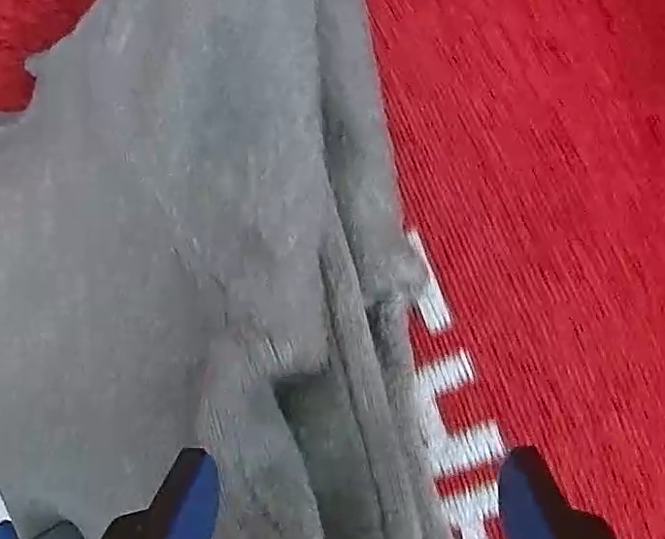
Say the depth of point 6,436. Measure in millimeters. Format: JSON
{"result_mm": 216}

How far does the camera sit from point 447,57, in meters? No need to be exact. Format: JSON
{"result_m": 0.18}

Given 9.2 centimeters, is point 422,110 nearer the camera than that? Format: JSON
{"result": false}

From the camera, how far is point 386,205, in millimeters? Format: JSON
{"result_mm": 163}

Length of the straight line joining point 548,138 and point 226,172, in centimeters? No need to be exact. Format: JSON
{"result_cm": 9}

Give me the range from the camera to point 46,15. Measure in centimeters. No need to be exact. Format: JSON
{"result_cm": 26}

